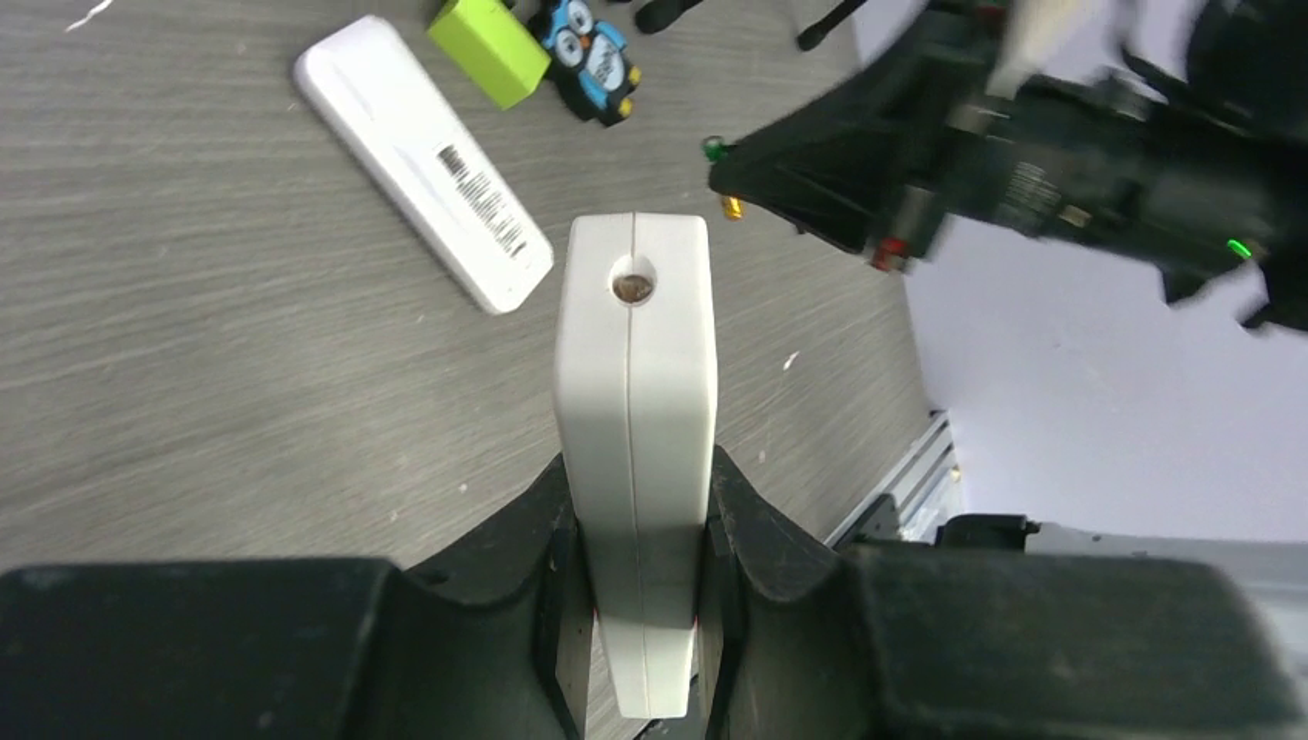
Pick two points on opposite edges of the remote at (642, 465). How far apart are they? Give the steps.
True size ~ 1.9 cm
Edge pixels: (566, 465), (710, 465)
Size in the image = 710 - 566 = 144 px
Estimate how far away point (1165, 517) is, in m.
0.682
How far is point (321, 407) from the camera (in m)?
0.259
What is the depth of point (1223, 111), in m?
0.213
